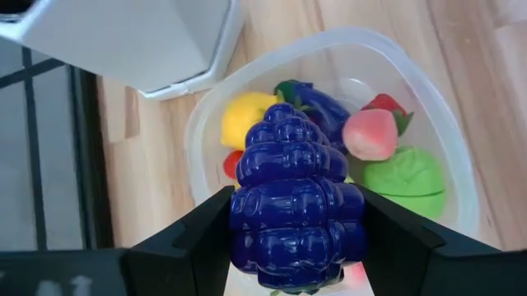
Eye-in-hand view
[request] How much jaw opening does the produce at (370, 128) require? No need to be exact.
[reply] 30 mm.
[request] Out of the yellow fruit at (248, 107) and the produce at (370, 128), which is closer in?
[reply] The produce.
